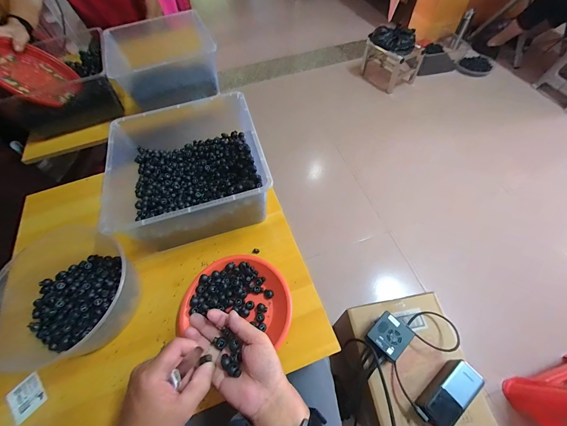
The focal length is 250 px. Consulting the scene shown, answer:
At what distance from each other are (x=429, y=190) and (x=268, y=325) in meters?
0.978

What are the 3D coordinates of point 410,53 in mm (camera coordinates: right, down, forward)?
(667, -840, 1326)

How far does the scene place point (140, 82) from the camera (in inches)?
26.86

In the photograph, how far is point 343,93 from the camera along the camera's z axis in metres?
1.676

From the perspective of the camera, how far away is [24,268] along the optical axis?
59.8 centimetres

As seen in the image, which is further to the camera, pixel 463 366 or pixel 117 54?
pixel 117 54

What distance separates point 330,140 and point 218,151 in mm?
1408

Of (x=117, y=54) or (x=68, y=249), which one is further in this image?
(x=117, y=54)

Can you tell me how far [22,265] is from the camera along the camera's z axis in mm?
590

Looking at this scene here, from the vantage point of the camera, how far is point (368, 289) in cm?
107.5

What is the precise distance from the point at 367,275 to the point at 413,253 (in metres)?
0.214

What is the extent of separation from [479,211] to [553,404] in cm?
64.5

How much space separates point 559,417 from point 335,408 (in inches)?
25.15

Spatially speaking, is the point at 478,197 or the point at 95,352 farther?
the point at 478,197

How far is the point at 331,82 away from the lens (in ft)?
5.337

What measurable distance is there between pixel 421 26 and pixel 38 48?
189.4cm

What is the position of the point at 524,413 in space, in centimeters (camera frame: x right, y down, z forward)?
(67.6, 55.9, 70.3)

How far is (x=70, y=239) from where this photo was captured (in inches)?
26.34

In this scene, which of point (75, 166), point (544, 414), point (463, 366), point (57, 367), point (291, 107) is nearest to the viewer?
point (57, 367)

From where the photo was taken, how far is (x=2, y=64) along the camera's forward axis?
69.0 centimetres

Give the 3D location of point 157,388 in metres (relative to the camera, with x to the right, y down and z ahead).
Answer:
(-0.144, 0.200, 0.287)

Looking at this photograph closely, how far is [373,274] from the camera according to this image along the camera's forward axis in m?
1.094

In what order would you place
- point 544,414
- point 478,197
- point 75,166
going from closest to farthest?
point 544,414
point 478,197
point 75,166
